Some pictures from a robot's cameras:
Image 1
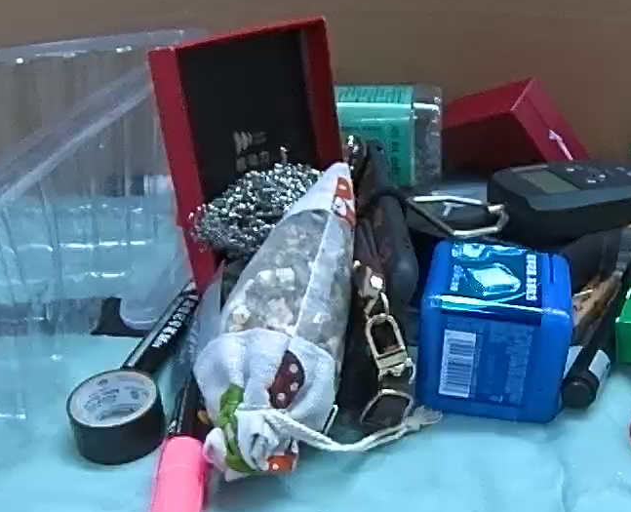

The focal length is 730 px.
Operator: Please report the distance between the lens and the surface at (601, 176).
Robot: around 337 mm
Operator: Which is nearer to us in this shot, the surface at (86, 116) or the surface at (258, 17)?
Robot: the surface at (86, 116)
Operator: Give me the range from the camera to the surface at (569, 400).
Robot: around 276 mm
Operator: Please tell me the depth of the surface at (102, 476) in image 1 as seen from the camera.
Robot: around 267 mm
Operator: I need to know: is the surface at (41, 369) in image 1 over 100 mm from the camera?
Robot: yes
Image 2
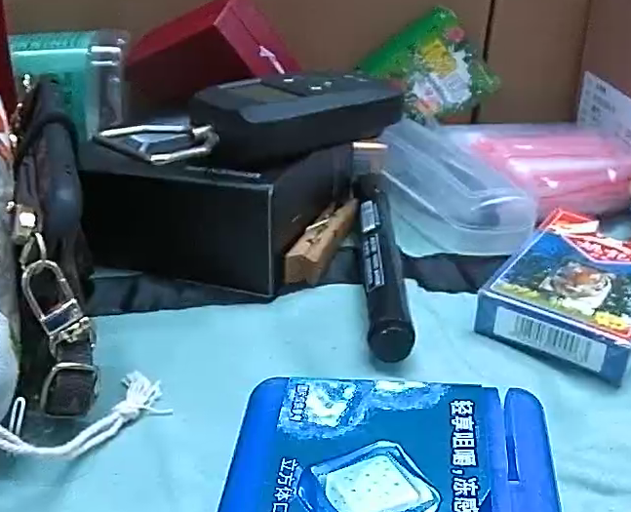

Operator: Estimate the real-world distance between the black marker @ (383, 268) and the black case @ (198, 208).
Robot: around 70 mm
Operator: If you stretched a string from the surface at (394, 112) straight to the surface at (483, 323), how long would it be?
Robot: around 101 mm
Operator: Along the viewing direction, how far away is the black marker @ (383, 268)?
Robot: around 257 mm
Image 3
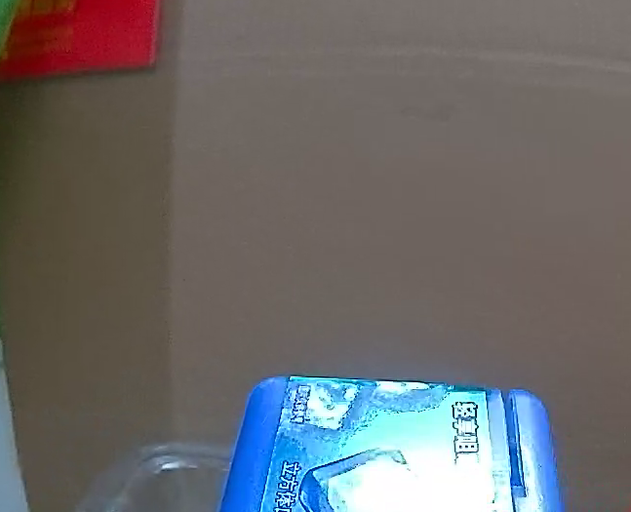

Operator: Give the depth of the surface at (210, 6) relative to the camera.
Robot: around 381 mm
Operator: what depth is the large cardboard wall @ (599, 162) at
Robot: around 359 mm
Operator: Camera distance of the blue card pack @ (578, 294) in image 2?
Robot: around 257 mm
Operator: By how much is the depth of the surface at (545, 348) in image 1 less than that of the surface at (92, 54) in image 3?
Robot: 131 mm
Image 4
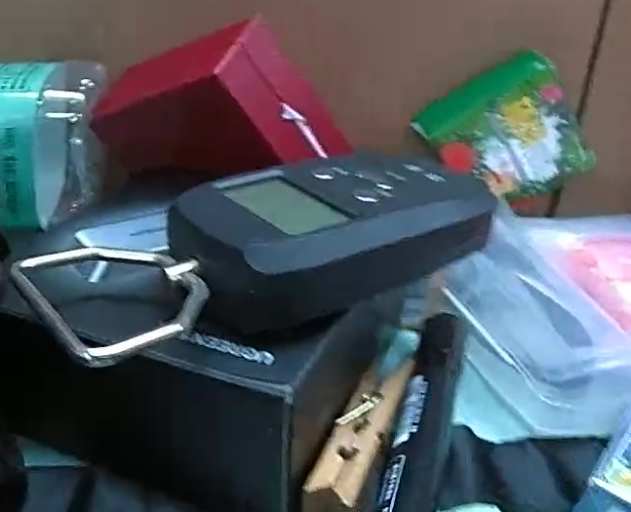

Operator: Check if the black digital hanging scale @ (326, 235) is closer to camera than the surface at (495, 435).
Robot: yes
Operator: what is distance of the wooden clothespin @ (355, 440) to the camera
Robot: around 180 mm
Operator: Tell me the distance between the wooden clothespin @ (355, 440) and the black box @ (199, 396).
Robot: around 45 mm
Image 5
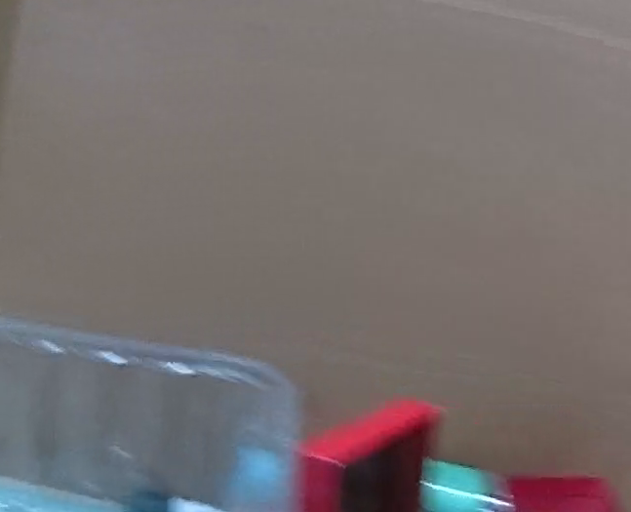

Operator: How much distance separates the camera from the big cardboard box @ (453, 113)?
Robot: around 401 mm
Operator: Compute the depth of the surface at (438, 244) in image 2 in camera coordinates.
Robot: around 321 mm
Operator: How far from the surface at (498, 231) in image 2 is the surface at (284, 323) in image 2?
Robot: around 114 mm
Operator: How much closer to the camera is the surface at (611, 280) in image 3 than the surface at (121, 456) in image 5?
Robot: 60 mm
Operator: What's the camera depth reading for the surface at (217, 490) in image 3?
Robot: around 392 mm
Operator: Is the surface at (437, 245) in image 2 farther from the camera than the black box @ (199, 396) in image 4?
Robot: yes
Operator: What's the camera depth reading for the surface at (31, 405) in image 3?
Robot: around 440 mm
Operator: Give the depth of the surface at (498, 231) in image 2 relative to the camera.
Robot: around 318 mm
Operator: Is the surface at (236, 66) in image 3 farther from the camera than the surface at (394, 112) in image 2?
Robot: yes
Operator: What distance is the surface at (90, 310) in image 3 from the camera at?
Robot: around 421 mm
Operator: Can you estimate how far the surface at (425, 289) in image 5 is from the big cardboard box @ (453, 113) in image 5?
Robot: around 102 mm
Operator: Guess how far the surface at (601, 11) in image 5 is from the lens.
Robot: around 383 mm
